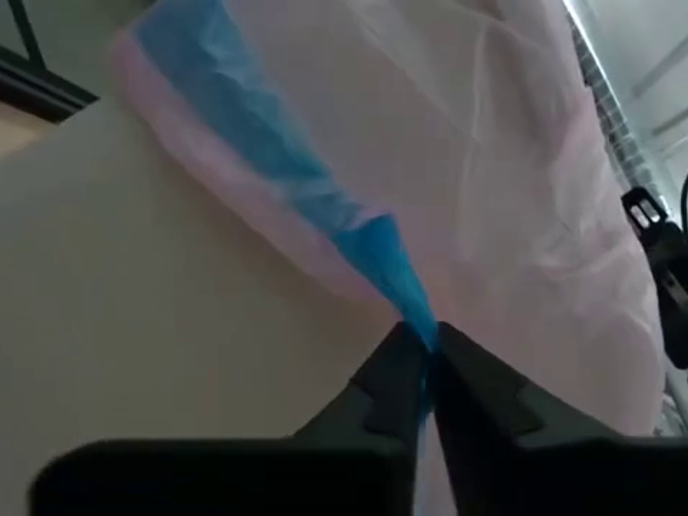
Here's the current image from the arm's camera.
Operator: What margin of depth does pixel [667, 91] have over pixel [195, 291] in m? Reply in plain English.
Robot: The difference in camera distance, pixel [667, 91] minus pixel [195, 291], is 3.024 metres.
Operator: What depth does the camera see pixel [489, 480] at in m? Reply in plain English.
Robot: From the viewpoint of this photo, pixel [489, 480] is 0.064 metres away.
Operator: Please tell me the depth of pixel [116, 175] as seen from the camera. [m] Reply in plain English.
Robot: Pixel [116, 175] lies at roughly 0.139 metres from the camera.
Operator: pixel [642, 26] vs pixel [83, 331], which is further away
Reply in plain English.
Robot: Between pixel [83, 331] and pixel [642, 26], the one that lies farther from the camera is pixel [642, 26].
Operator: Could you estimate how far pixel [86, 357] is from the camera in m? Reply in plain English.
Robot: Along the camera's viewing axis, pixel [86, 357] is 0.147 metres out.
